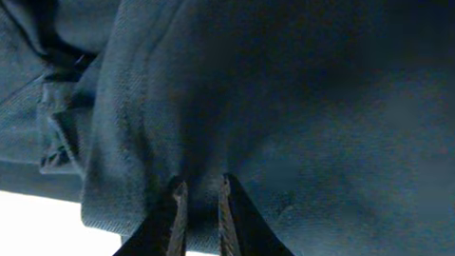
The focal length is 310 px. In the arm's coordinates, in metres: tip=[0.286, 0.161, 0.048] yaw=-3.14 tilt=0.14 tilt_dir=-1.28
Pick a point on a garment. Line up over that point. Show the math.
Garment: at (142, 49)
Going straight down, the gripper lands at: (204, 164)
Offset right in the picture ~ -0.022 m
Offset up in the picture ~ 0.042 m
Picture right, in the arm's axes = (cos(yaw), sin(yaw)) = (cos(-3.14), sin(-3.14)) = (-1.000, -0.002)
Picture up, in the arm's axes = (-sin(yaw), cos(yaw)) = (0.002, -1.000)
Move = offset right * picture right + offset up * picture up = -0.022 * (-1.000, -0.002) + 0.042 * (0.002, -1.000) = (0.022, -0.042) m
Goal = tip + move = (0.286, 0.161) + (0.022, -0.042) = (0.308, 0.119) m
Length of the move = sqrt(0.022**2 + (-0.042)**2) = 0.047 m
Lined up before the move (within 0.02 m)? 0.047 >= 0.02, so no
